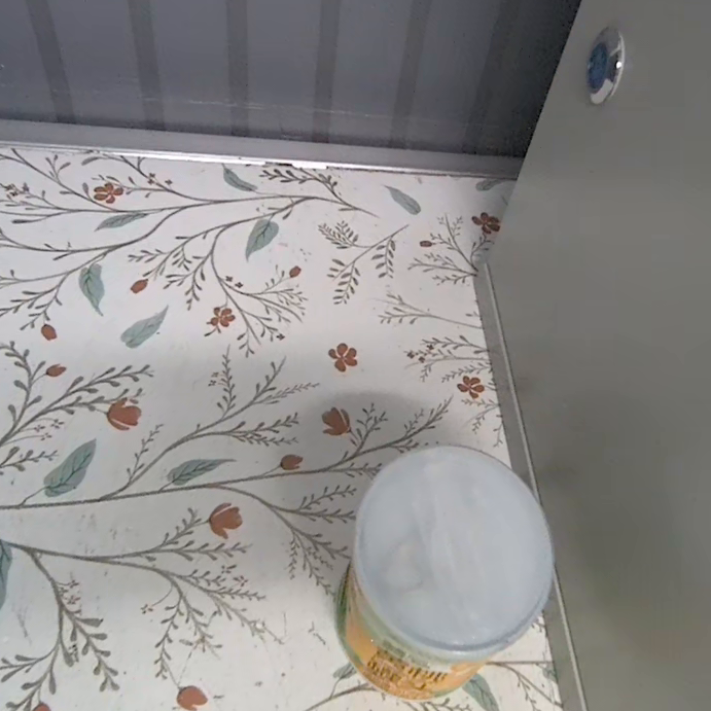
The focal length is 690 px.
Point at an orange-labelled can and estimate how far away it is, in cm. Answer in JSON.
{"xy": [445, 566], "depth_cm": 25.0}
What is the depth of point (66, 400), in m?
0.346
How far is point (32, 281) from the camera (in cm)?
37.7
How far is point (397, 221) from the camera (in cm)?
45.3
